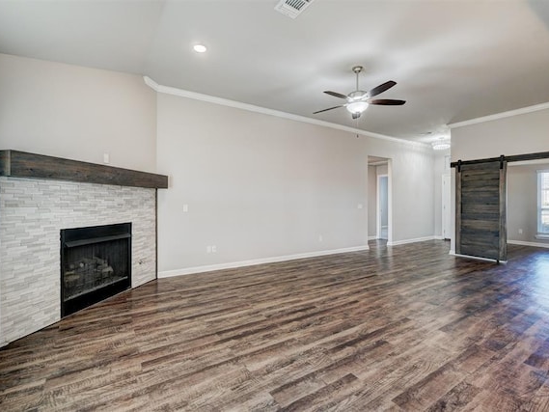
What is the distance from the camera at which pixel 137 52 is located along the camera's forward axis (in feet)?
10.4

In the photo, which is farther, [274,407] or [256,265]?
[256,265]

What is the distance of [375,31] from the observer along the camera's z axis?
2912 millimetres

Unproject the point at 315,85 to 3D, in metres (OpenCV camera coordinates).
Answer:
(0.64, -1.93, 4.28)

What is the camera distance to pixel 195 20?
272cm

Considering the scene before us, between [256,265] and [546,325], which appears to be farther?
[256,265]

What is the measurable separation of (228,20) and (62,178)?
2.36 metres

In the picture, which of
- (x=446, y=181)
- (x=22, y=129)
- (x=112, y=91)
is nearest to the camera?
(x=22, y=129)

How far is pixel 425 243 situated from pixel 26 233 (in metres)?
8.91

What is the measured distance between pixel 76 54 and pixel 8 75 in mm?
695

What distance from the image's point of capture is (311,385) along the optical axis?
1.85 metres

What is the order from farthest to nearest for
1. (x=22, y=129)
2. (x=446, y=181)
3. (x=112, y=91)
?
(x=446, y=181) > (x=112, y=91) > (x=22, y=129)

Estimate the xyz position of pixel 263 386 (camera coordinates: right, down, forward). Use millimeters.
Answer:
(-76, 1241, 1830)

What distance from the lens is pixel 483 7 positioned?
256 centimetres

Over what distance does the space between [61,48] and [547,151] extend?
7758 mm

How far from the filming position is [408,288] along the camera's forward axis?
13.0 feet

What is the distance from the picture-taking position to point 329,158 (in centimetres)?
644

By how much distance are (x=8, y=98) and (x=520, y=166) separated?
11.0 m

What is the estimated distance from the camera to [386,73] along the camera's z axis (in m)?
3.86

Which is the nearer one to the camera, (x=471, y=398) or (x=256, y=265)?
(x=471, y=398)

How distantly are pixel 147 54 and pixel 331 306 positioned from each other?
386 centimetres

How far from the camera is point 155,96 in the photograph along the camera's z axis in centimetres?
421

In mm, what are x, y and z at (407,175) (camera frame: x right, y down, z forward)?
(4050, -941, 8268)
